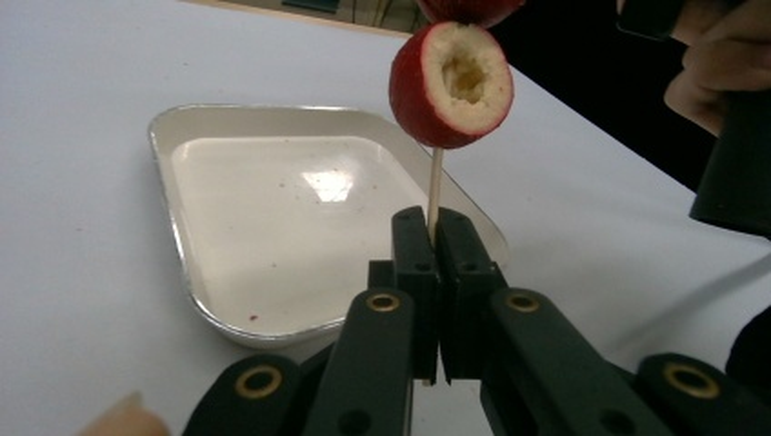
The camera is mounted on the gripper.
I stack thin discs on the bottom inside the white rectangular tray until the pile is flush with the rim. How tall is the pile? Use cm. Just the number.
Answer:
1.6
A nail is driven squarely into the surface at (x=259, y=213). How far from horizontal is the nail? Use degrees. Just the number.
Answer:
89
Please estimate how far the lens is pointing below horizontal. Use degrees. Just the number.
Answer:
38
